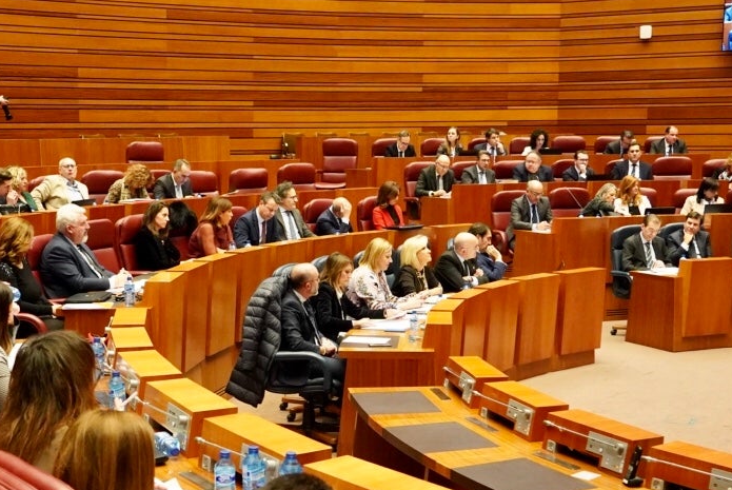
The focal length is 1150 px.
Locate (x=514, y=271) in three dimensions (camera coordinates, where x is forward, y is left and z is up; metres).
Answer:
(9.67, -1.22, -0.23)

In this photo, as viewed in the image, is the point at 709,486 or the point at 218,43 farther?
the point at 218,43

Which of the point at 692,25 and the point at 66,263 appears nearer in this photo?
the point at 66,263

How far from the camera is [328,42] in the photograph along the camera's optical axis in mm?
13970

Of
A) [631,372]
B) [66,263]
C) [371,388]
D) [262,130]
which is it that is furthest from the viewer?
[262,130]

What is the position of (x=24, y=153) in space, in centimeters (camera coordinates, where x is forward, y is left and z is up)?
(1089, 326, 88)

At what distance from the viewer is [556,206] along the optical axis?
11.4 m

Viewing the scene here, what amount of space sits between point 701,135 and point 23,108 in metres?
8.18

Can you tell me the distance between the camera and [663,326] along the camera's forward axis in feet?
28.6

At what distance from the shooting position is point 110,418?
198 cm

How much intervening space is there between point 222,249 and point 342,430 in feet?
9.70

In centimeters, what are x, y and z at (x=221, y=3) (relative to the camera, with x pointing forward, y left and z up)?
(1320, 164, 272)

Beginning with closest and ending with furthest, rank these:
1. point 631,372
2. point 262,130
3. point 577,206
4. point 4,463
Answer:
point 4,463
point 631,372
point 577,206
point 262,130

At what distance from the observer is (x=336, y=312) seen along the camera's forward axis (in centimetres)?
623

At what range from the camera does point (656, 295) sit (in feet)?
28.6

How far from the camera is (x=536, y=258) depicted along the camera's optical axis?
964cm

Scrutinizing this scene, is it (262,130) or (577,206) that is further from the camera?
(262,130)

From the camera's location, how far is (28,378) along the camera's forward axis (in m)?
2.52

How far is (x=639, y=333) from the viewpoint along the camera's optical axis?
351 inches

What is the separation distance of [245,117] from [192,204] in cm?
482

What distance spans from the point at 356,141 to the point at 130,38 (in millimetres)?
2712

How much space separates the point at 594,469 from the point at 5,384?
1.84 m

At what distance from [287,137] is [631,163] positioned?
373 cm
